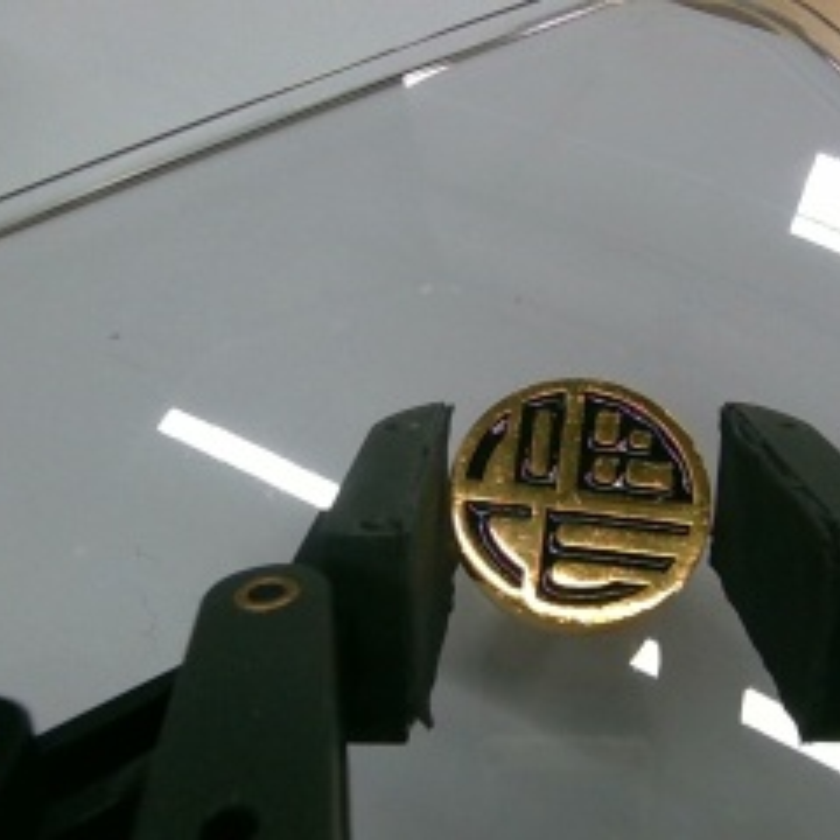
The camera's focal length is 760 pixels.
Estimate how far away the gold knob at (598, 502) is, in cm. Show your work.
True size ≈ 3.0 cm
Edge pixels: (453, 502), (708, 502)
Apparent size = 708 - 453 = 255 px
Depth = focal length · true size / apparent size = 760 · 3.0 / 255 = 8.9 cm
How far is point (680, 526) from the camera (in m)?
0.09
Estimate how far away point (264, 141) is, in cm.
17.7
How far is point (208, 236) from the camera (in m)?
0.16
